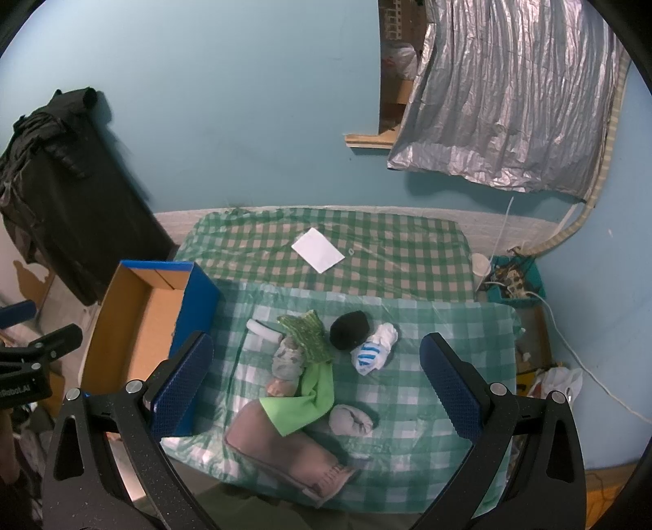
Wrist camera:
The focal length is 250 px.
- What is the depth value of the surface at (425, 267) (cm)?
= 85.9
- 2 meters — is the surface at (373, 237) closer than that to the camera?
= yes
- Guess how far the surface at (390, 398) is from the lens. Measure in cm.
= 35.3
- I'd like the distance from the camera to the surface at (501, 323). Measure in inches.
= 15.0
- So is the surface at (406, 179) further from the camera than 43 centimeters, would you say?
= yes
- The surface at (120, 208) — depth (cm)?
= 88.2
